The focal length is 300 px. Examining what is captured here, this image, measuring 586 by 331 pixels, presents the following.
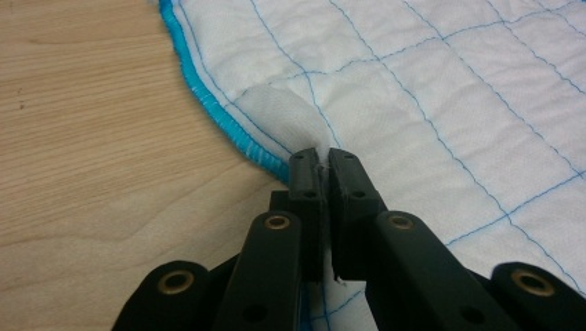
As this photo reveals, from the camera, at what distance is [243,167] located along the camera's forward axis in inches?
4.60

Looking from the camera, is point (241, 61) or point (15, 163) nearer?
point (15, 163)

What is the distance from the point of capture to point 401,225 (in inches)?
2.80

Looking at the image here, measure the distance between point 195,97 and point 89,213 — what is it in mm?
61

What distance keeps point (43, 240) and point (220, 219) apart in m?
0.056

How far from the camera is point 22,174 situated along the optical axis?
107 mm

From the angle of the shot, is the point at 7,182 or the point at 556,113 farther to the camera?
the point at 556,113

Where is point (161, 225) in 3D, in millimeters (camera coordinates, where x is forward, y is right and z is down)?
(103, -45, 20)

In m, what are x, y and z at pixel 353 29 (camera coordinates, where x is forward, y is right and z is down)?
(0.166, 0.033, -0.076)

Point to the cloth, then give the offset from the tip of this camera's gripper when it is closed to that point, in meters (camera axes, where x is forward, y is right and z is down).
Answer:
(429, 83), offset (0.037, 0.059, -0.049)

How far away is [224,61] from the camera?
14.1 centimetres

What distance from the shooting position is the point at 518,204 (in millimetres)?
120

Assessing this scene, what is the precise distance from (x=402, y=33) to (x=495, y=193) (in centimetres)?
10.0

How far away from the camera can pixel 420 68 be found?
155mm

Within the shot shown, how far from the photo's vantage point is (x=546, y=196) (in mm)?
123

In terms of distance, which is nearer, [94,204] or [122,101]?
[94,204]

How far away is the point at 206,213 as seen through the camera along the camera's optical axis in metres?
0.106

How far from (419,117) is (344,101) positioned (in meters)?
0.035
